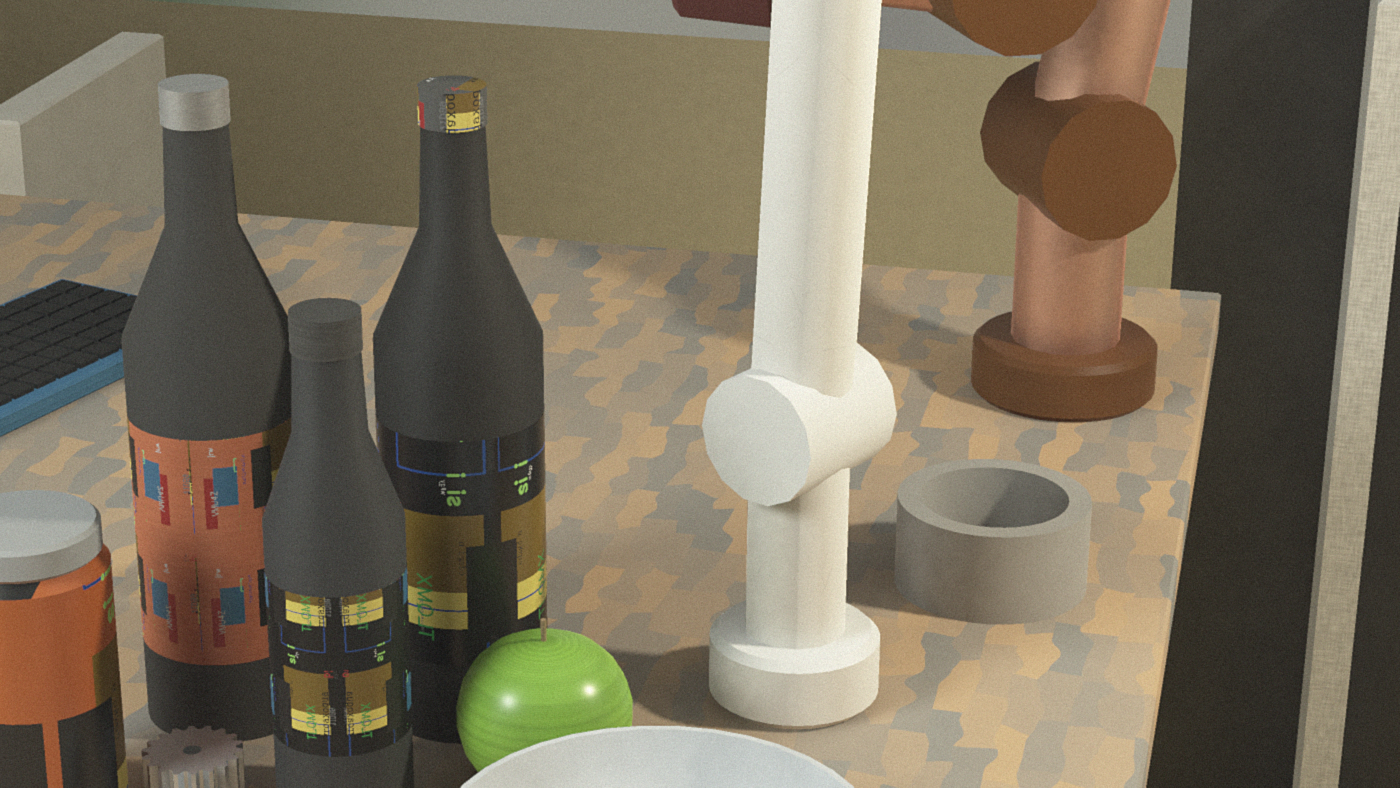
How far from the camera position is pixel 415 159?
5018 millimetres

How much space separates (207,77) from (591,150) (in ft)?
12.70

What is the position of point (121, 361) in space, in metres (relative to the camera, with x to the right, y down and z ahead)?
(-0.350, -0.020, 1.699)

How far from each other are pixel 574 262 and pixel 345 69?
3.76 metres

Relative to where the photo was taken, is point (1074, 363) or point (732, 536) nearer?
point (732, 536)

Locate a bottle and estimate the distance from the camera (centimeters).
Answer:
(461, 415), 122.7 centimeters

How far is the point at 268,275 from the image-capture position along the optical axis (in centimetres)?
188.3

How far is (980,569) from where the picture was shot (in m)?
1.40

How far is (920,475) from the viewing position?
1458 millimetres

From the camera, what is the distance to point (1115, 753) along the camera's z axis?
128.4cm

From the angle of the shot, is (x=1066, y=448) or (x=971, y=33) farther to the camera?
(x=1066, y=448)

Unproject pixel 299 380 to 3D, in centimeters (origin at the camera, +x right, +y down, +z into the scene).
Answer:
(-16.4, -0.6, 115.1)

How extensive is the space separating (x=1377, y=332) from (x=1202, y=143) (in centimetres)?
37.0

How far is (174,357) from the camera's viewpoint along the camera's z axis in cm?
121.8

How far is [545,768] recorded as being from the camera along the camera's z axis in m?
1.17

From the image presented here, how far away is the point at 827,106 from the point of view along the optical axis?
120.0 cm

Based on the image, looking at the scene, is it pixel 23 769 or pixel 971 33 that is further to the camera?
pixel 971 33

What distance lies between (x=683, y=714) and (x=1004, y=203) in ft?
11.70
